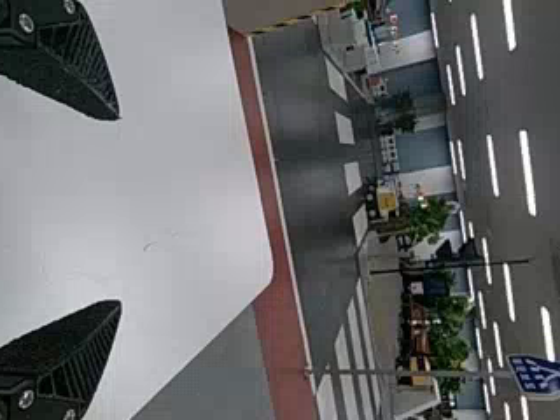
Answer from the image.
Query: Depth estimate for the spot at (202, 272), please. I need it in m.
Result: 0.47 meters
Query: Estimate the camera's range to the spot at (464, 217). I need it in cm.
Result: 1226 centimeters
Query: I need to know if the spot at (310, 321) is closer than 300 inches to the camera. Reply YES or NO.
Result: YES
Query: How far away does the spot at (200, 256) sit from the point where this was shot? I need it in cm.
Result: 47 centimeters
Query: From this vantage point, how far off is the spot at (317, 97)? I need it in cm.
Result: 535 centimeters
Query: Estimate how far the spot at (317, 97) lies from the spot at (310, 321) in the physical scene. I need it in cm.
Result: 320 centimeters
